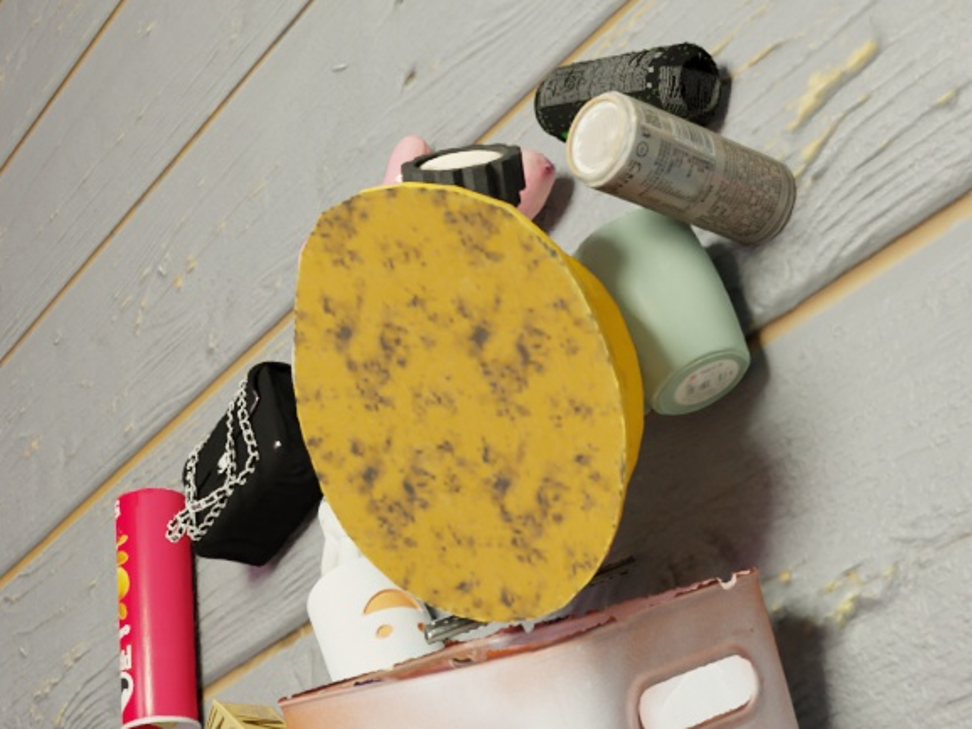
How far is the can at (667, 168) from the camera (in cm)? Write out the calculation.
Edge pixels: (571, 126), (791, 215)
True size ≈ 13.5 cm
Size in pixels = √((791 − 571)² + (215 − 126)²) = 237 px
Focal length ≈ 1550 px
Distance = focal length × true size ÷ size in pixels = 1550 × 13.5 ÷ 237 = 88.3 cm
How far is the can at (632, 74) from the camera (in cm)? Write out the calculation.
Edge pixels: (534, 99), (729, 83)
True size ≈ 12.5 cm
Size in pixels = √((729 − 534)² + (99 − 83)²) = 196 px
Distance = focal length × true size ÷ size in pixels = 1550 × 12.5 ÷ 196 = 98.9 cm
